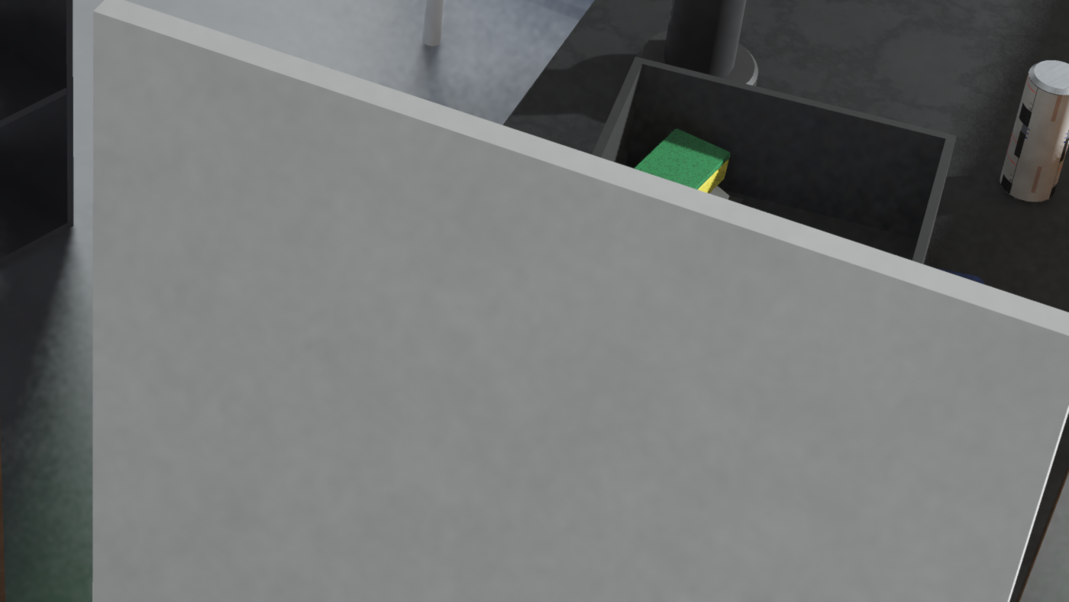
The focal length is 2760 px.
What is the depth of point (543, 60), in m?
4.087
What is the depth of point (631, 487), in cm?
174.1
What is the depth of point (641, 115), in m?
2.548
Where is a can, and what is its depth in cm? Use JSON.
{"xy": [1038, 134], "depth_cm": 255.9}
